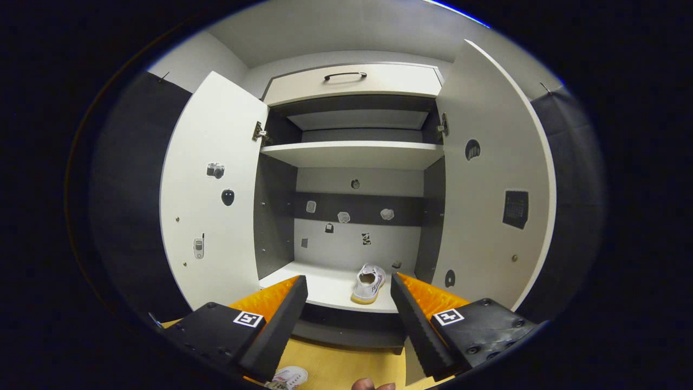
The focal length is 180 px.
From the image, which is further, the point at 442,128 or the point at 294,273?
the point at 294,273

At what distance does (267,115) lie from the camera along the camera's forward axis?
0.408 m

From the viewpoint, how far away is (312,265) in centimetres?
63.6

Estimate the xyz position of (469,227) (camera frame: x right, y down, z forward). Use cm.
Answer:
(19.5, 5.1, 22.6)

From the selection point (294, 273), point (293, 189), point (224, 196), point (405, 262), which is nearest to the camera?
point (224, 196)

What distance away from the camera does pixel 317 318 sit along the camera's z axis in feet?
1.597

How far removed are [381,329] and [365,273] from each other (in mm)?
266

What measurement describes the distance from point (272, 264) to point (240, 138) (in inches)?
17.97

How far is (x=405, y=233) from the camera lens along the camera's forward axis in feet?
2.027

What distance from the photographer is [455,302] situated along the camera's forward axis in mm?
76

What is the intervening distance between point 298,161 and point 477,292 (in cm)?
62.1

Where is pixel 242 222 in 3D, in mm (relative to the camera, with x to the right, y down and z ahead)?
(-263, 66, 376)

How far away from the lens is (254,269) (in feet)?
1.345

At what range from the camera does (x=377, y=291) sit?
0.422 m

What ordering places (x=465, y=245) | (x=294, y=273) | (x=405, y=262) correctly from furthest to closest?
(x=405, y=262)
(x=294, y=273)
(x=465, y=245)

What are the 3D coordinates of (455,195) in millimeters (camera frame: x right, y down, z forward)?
(209, -7, 290)

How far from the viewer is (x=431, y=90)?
33.3 centimetres

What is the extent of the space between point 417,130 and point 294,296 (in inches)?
27.70

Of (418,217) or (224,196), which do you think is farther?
(418,217)

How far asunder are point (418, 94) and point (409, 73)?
0.104 metres

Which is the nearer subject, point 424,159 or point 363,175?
point 424,159

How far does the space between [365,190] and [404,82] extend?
0.453m

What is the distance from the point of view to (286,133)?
0.548m
